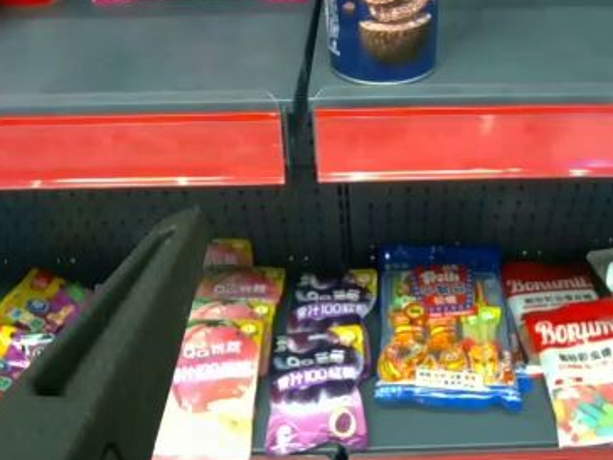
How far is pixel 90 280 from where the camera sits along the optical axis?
2.852 ft

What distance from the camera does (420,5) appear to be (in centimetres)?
29.0

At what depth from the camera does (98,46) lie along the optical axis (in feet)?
1.300

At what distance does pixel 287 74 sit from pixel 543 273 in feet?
1.703

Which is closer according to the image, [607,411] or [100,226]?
[607,411]

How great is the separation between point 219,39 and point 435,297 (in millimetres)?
414

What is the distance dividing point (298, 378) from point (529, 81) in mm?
439

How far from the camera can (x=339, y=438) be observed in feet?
1.882

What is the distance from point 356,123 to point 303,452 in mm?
402

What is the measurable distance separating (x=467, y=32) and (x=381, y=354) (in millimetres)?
376

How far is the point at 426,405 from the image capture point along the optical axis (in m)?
0.596

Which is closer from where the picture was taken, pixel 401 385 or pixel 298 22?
pixel 298 22

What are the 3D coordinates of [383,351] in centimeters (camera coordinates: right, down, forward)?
(9.0, 14.0, 62.5)

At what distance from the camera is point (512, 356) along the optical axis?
614 millimetres

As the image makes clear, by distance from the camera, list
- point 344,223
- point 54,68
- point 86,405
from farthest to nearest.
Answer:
point 344,223 → point 54,68 → point 86,405

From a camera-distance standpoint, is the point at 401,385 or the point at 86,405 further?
the point at 401,385

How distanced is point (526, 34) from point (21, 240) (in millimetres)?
749

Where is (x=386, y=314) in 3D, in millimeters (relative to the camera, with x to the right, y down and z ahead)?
(99, 103, 663)

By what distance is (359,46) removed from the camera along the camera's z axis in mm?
306

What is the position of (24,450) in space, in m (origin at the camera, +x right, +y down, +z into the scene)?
(-0.036, 0.028, 0.075)

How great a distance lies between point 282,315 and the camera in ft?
2.347

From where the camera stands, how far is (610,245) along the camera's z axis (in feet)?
2.405

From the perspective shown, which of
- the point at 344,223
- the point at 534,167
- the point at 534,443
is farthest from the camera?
the point at 344,223
